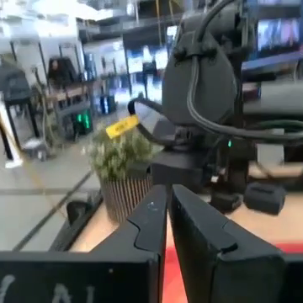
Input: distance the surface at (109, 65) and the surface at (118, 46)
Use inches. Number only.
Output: 17.3
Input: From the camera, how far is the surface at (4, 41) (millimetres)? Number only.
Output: 5173
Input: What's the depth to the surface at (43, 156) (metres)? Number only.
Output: 4.243
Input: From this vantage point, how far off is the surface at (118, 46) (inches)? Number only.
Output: 226.4
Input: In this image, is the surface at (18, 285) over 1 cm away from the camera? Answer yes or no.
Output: yes
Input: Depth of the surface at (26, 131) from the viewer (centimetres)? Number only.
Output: 502.2
